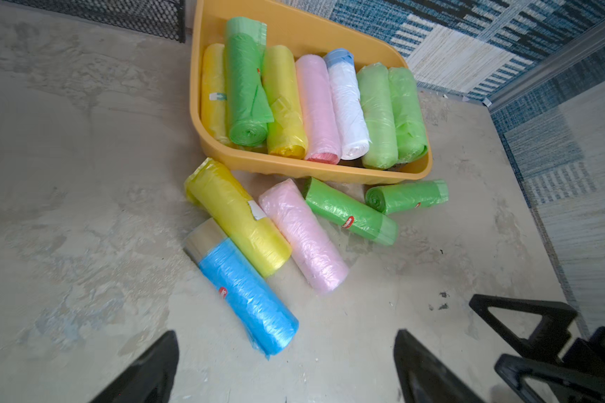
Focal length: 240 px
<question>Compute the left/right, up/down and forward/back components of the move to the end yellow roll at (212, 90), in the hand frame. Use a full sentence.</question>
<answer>The TCP reaches the end yellow roll at (212, 90) after a tool-frame translation of 89 millimeters to the left, 75 millimeters up and 251 millimeters forward.</answer>
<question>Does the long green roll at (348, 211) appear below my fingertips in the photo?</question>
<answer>No.</answer>
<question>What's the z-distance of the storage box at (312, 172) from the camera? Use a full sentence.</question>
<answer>From the viewpoint of this photo, the storage box is 289 millimeters away.</answer>
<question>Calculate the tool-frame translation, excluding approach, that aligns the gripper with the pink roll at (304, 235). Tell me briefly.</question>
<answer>You'd move 20 millimeters to the right and 65 millimeters down.</answer>
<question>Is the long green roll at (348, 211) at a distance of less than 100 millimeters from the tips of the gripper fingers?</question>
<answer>No</answer>
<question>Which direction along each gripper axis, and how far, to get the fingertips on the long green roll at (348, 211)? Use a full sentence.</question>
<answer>The gripper should go 80 millimeters to the right, 60 millimeters down and 214 millimeters forward.</answer>
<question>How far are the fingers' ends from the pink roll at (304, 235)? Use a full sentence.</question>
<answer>The pink roll at (304, 235) is located 182 millimeters from the end effector's fingertips.</answer>
